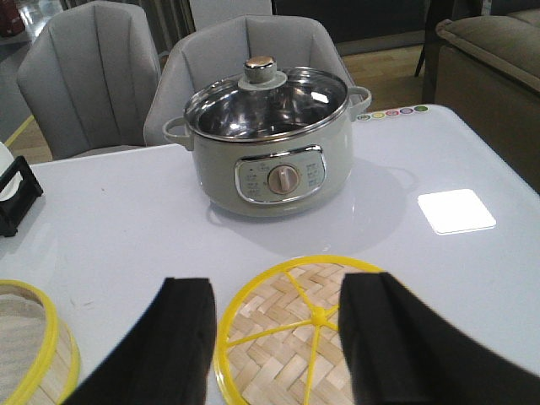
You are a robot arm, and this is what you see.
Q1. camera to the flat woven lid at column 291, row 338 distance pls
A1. Relative to the camera, the flat woven lid at column 291, row 338 sits at a depth of 0.406 metres.

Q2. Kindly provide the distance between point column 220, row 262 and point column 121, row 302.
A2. The distance from point column 220, row 262 to point column 121, row 302 is 0.131 metres.

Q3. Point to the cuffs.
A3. I don't see any cuffs in this image.

